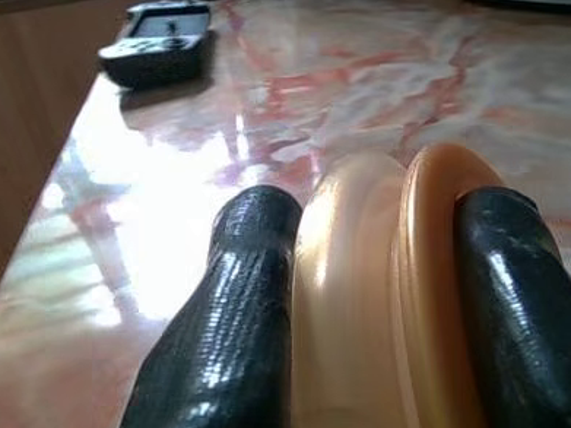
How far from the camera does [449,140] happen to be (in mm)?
386

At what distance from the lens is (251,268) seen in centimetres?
7.9

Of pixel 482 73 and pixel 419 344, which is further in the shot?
pixel 482 73

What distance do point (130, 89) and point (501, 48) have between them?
0.342 m

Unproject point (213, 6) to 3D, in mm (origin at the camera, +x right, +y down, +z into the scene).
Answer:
(-96, -280, 798)

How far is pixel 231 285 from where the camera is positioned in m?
0.075

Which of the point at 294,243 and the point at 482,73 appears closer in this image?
the point at 294,243

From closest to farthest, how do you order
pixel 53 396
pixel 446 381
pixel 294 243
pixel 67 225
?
pixel 446 381, pixel 294 243, pixel 53 396, pixel 67 225

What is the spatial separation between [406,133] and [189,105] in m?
0.196

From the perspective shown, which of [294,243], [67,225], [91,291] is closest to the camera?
[294,243]

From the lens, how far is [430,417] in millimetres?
69

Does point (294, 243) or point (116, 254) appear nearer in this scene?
point (294, 243)

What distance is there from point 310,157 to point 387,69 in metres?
0.162

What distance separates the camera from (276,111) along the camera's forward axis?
46.8 cm

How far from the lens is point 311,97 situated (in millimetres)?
480

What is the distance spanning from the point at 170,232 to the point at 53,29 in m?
0.826

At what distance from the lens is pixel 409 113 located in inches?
16.90

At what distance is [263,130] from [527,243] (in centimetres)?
37.3

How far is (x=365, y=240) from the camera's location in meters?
0.092

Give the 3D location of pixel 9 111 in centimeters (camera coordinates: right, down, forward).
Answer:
(-49.3, -18.4, 109.2)

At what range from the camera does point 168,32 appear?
1.993 feet

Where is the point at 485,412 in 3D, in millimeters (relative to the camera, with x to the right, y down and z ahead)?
(24, 23, 69)
